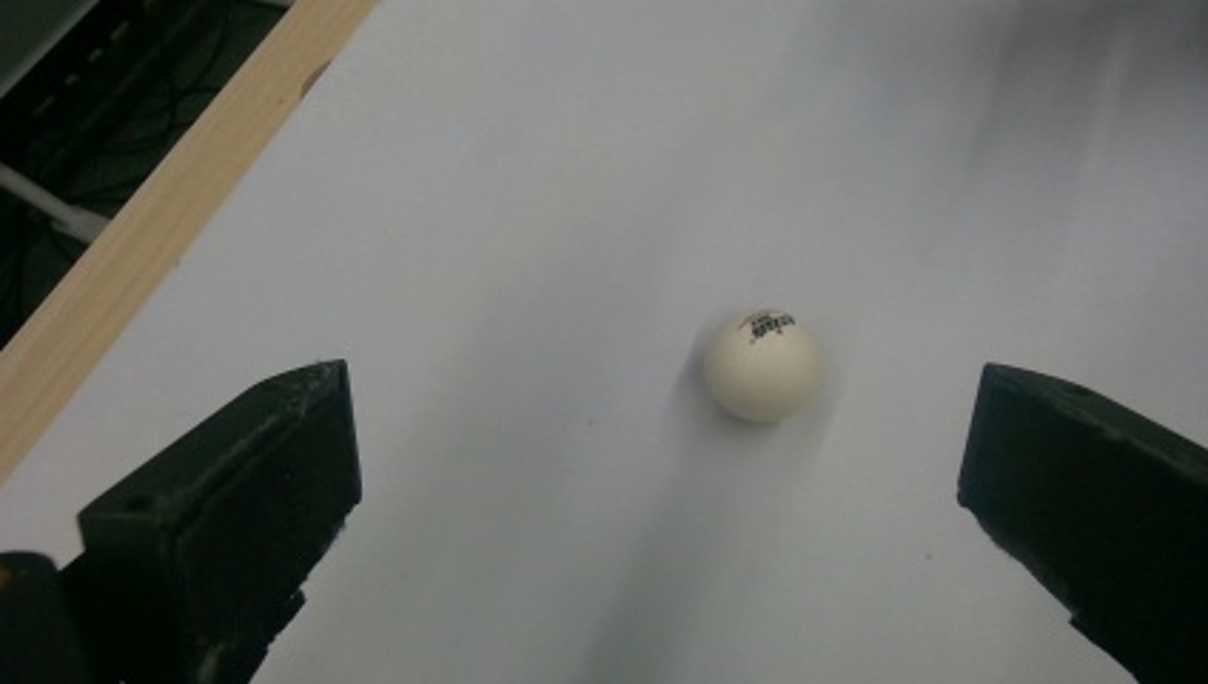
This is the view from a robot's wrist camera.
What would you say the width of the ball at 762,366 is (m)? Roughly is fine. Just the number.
0.04
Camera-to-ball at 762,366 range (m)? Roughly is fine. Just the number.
0.21
